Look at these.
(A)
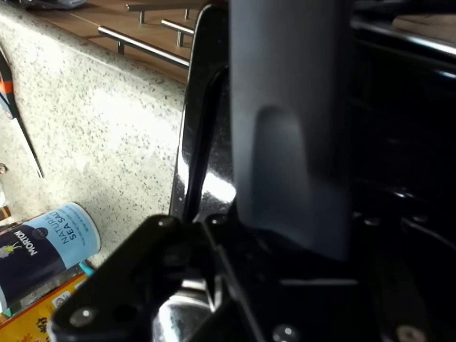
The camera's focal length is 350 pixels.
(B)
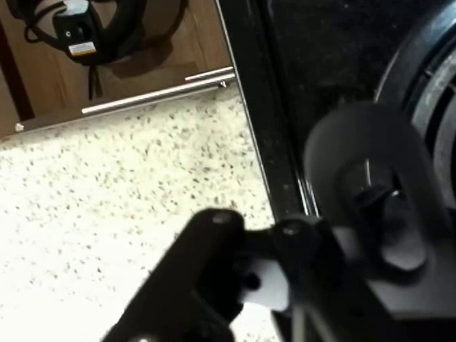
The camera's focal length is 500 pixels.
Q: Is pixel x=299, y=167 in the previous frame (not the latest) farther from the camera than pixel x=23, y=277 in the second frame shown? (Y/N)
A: N
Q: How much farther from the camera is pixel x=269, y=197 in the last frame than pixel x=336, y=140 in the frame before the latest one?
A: 5.2 inches
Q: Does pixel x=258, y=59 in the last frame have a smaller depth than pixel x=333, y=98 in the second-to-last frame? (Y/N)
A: N
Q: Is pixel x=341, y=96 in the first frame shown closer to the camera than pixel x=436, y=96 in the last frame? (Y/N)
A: Y
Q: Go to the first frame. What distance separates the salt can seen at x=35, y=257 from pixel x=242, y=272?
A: 15.5 inches
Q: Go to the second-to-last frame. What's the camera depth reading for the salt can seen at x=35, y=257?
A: 15.9 inches
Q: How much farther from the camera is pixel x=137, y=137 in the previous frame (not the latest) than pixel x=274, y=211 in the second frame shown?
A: 3.8 inches
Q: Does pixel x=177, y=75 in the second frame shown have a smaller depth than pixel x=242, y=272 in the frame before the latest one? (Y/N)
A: N
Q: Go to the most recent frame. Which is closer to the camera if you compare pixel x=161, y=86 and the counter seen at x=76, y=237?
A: the counter seen at x=76, y=237
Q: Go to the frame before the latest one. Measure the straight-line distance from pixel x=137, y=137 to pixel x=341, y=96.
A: 10.4 inches
